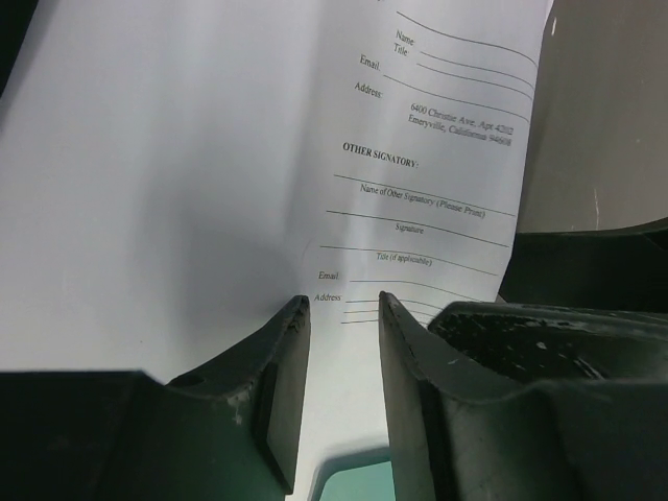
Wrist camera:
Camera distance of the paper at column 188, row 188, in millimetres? 119 mm
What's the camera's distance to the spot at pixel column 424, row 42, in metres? 0.155 m
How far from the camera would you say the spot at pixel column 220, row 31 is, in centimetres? 11.3 cm
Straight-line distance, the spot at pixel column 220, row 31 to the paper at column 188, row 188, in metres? 0.045 m
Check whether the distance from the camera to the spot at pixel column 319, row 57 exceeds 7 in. No
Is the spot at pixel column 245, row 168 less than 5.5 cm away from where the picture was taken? No
